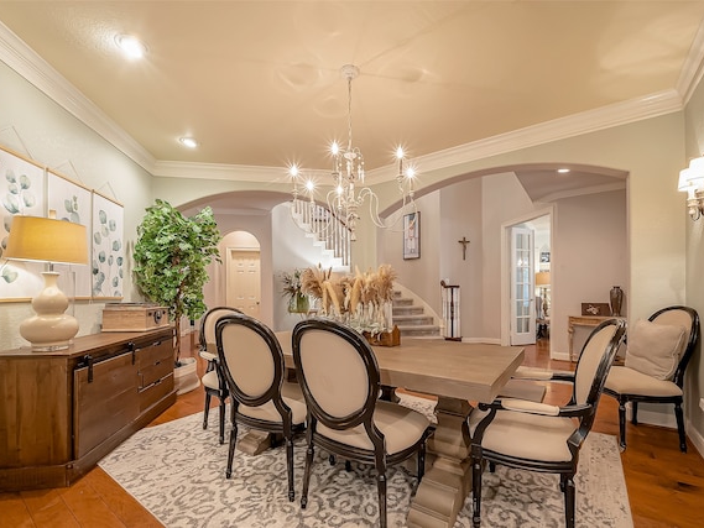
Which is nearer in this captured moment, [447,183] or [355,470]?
[355,470]

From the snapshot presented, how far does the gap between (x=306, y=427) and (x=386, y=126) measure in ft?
8.85

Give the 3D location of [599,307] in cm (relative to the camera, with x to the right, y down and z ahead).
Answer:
(359, 63, 542)

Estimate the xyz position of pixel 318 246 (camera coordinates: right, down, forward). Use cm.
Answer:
(-75, -38, 811)

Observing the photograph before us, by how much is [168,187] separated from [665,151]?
4.99m

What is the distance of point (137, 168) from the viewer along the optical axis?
4001 millimetres

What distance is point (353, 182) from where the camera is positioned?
105 inches

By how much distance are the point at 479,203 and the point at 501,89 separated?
4.76m

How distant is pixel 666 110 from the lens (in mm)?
3007

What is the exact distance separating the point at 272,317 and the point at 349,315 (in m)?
5.37

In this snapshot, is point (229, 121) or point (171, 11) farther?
point (229, 121)

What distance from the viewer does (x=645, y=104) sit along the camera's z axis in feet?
9.96

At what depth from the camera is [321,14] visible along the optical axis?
1986mm

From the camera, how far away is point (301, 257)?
8.35 m

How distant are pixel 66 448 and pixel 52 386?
1.23 ft

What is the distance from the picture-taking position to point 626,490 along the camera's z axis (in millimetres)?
2114

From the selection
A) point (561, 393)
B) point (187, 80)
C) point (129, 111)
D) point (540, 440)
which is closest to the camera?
point (540, 440)

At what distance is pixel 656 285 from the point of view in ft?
10.1

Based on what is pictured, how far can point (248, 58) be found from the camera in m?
2.37

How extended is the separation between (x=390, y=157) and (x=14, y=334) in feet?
12.3

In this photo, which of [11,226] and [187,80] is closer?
[11,226]

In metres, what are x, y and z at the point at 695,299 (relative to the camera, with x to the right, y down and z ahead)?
(2.51, 0.26, 2.75)

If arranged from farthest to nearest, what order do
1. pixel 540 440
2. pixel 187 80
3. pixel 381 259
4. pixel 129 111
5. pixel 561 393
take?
pixel 381 259 > pixel 561 393 > pixel 129 111 > pixel 187 80 > pixel 540 440
